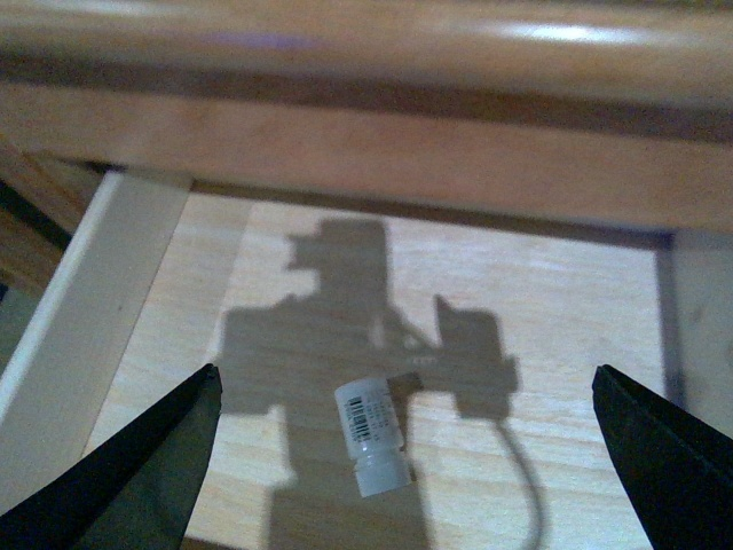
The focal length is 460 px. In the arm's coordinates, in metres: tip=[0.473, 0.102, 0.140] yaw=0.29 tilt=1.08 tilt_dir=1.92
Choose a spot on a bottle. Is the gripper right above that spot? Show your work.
Bottle: at (371, 435)
Spot straight below the gripper: (409, 481)
Offset right in the image ≈ -0.019 m
Offset up in the image ≈ 0.020 m
Image right, in the arm's axes = (cos(yaw), sin(yaw)) = (cos(0.29), sin(0.29)) = (0.958, 0.286)
Image up, in the arm's axes = (-sin(yaw), cos(yaw)) = (-0.286, 0.958)
Move = offset right × image right + offset up × image up = -0.019 × (0.958, 0.286) + 0.020 × (-0.286, 0.958) = (-0.024, 0.014) m
New position = tip + move = (0.473, 0.102) + (-0.024, 0.014) = (0.449, 0.116) m
Distance to move = √((-0.024)² + 0.014²) = 0.028 m
Lined up (within 0.02 m)? 0.028 ≥ 0.02, so no
